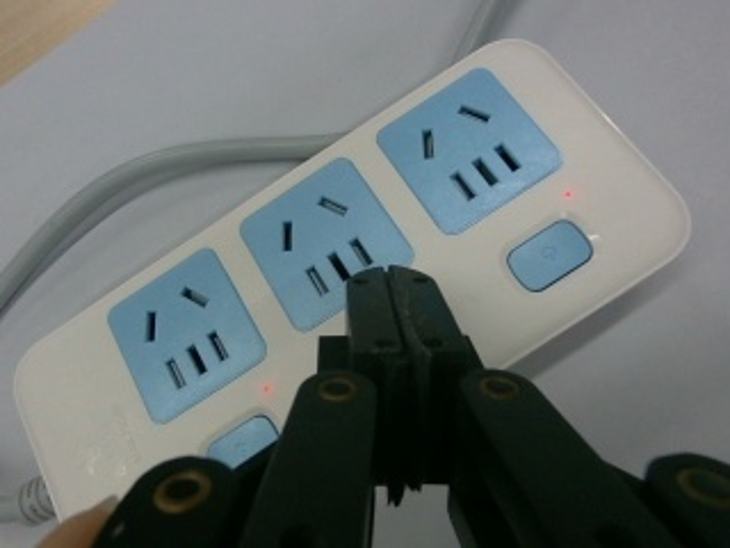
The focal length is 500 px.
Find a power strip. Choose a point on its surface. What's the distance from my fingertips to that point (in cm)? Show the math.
Where the fingertips would meet: pixel (389, 307), depth ≈ 11.4 cm
Power strip: pixel (489, 188), depth ≈ 11.9 cm
Forward = object depth - fingertip depth = 11.9 - 11.4 = 0.5 cm
Right of the fingertips ≈ 2.5 cm
Down from the fingertips ≈ -2.8 cm
Total distance = sqrt(forward^2 + right^2 + down^2) = sqrt(0.5^2 + 2.5^2 + (-2.8)^2) = 3.8 cm
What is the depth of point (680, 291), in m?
0.135
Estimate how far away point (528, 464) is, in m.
0.056
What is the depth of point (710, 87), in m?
0.148
